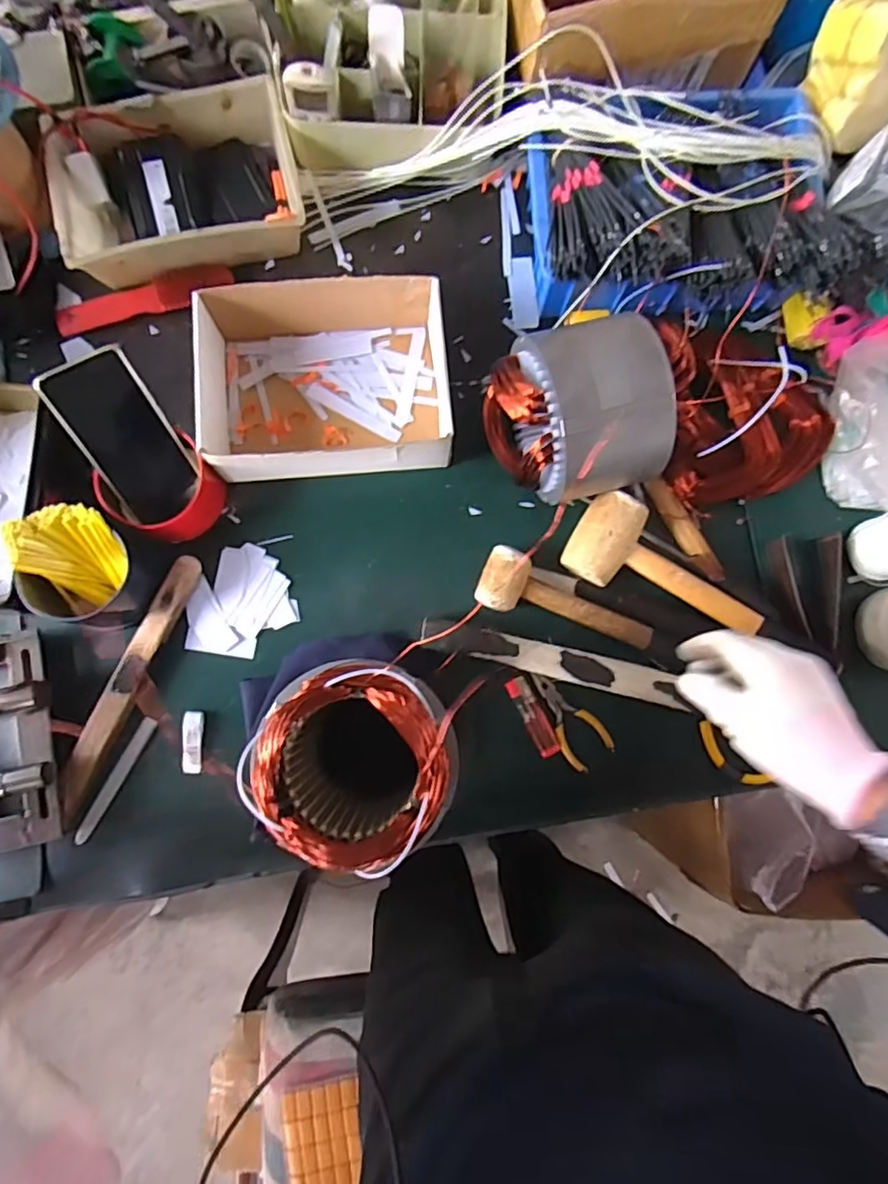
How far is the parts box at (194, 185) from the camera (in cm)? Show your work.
Edge pixels: (51, 208), (295, 161)
Actual size ≈ 26.5 cm
Size in the image = √((295 - 51)² + (208 - 161)²) = 248 px
Focal length ≈ 590 px
Depth = focal length · actual size / size in the image = 590 · 26.5 / 248 = 63.0 cm
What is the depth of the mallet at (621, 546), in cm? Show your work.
Edge pixels: (576, 525), (764, 619)
Actual size ≈ 21.5 cm
Size in the image = √((764 - 576)² + (619 - 525)²) = 210 px
Depth = focal length · actual size / size in the image = 590 · 21.5 / 210 = 60.4 cm
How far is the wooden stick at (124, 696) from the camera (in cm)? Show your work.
Edge pixels: (195, 557), (61, 822)
Actual size ≈ 29.1 cm
Size in the image = √((195 - 61)² + (822 - 557)²) = 297 px
Depth = focal length · actual size / size in the image = 590 · 29.1 / 297 = 57.8 cm
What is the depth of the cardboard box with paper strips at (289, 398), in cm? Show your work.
Edge pixels: (193, 379), (448, 379)
Actual size ≈ 26.3 cm
Size in the image = 448 - 193 = 255 px
Depth = focal length · actual size / size in the image = 590 · 26.3 / 255 = 60.9 cm
